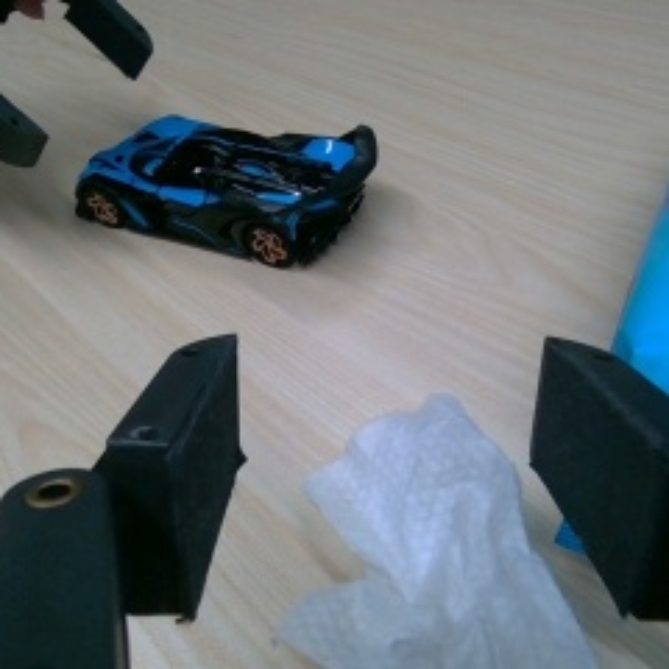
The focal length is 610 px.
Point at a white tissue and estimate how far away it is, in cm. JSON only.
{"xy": [452, 603], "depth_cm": 13.6}
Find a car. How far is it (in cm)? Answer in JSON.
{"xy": [252, 196], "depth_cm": 24.8}
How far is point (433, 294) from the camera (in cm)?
23.7
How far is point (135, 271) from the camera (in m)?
0.263
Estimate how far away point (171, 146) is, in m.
0.286
